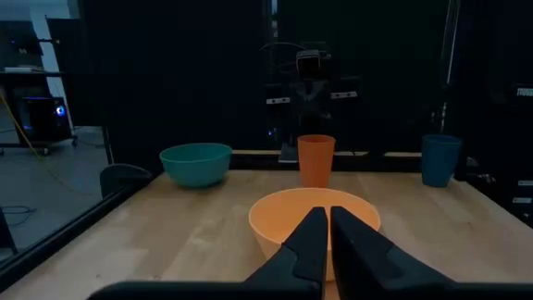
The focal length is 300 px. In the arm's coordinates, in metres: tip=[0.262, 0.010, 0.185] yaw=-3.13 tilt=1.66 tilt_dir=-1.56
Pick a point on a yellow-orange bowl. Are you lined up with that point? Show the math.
Yellow-orange bowl: at (280, 209)
Going straight down, the gripper lands: below the picture
Gap right in the picture ≈ -0.032 m
Gap up in the picture ≈ 0.281 m
Picture right, in the arm's axes = (cos(yaw), sin(yaw)) = (cos(-3.13), sin(-3.13)) = (-1.000, -0.012)
Picture up, in the arm's axes = (-sin(yaw), cos(yaw)) = (0.012, -1.000)
Move = gap right × picture right + gap up × picture up = -0.032 × (-1.000, -0.012) + 0.281 × (0.012, -1.000) = (0.035, -0.281) m
New position = tip + move = (0.262, 0.010) + (0.035, -0.281) = (0.297, -0.271) m
Length of the move = √(0.035² + (-0.281)²) = 0.283 m
Lined up (within 0.02 m)? 0.283 ≥ 0.02, so no
